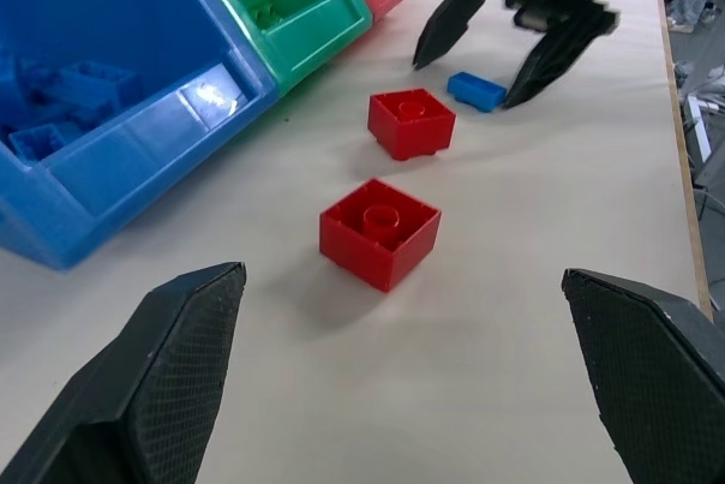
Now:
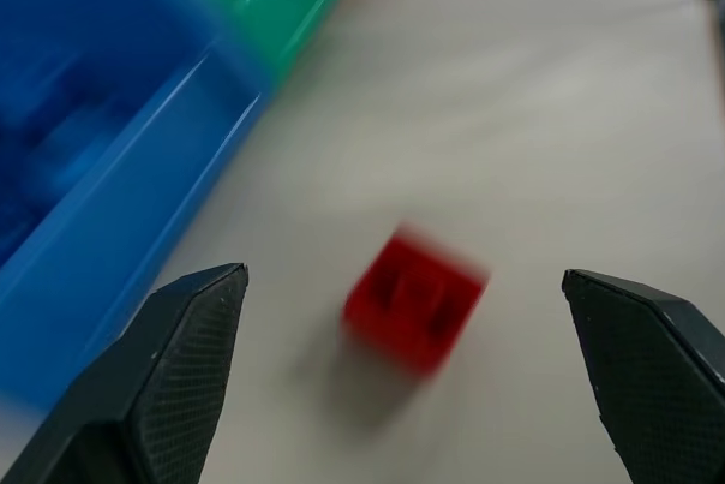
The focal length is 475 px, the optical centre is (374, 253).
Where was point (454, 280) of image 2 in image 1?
[412, 208]
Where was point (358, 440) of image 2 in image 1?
[318, 328]
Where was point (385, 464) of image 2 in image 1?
[338, 347]
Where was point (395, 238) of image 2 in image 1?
[369, 180]
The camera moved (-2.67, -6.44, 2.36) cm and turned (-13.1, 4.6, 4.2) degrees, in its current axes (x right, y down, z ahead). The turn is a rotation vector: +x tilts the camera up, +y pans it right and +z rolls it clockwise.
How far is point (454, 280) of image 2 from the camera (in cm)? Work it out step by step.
Match in image 1: (412, 208)
Lens distortion: small
With the camera's turn undone = (412, 208) rotated by (13.1, -4.6, -4.2) degrees = (367, 93)
Shift in y = 93 − 280 = -187 px
Pixels from centre = 93 − 253 = -160 px
Depth = (focal length × move down − pixels from centre × move ahead) ÷ shift = (475 × (-6.44) − (-160) × 2.36) ÷ (-187) = (-3059 − (-377.6)) ÷ (-187) = -2681.4 ÷ (-187) = 14.3 cm
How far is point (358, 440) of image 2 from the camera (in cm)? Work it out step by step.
Match in image 1: (318, 328)
Lens distortion: small
With the camera's turn undone = (318, 328) rotated by (13.1, -4.6, -4.2) degrees = (281, 224)
Shift in y = 224 − 440 = -216 px
Pixels from centre = 224 − 253 = -29 px
Depth = (focal length × move down − pixels from centre × move ahead) ÷ shift = (475 × (-6.44) − (-29) × 2.36) ÷ (-216) = (-3059 − (-68.44)) ÷ (-216) = -2990.56 ÷ (-216) = 13.8 cm
